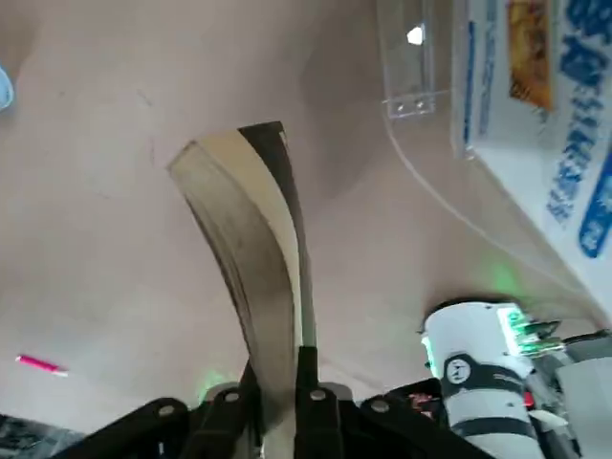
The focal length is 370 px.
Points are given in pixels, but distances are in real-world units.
- point [418, 359] to point [192, 404] dist: 77.8 centimetres
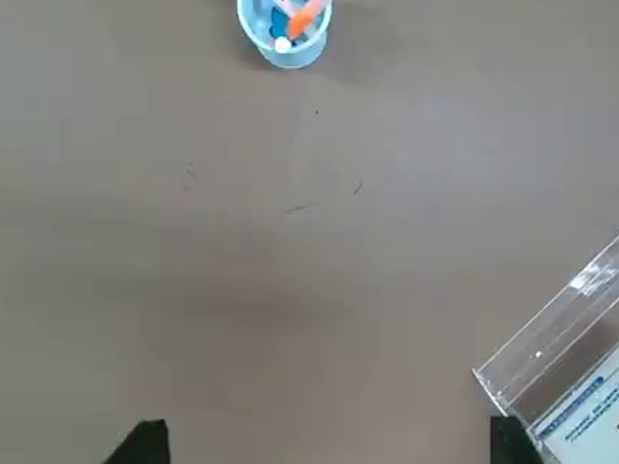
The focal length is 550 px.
- point [314, 210] to point [429, 371] dist: 24.0 centimetres
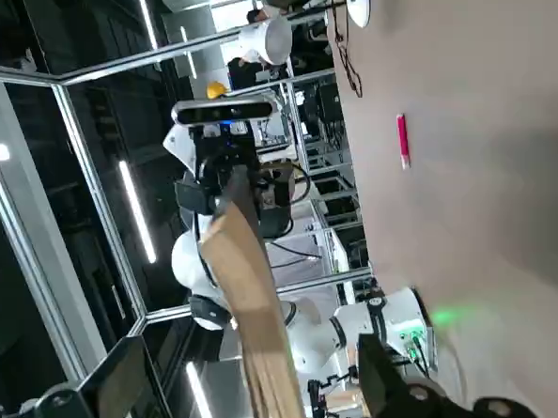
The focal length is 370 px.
- point [208, 36] to point [510, 54] dist: 129.3 centimetres
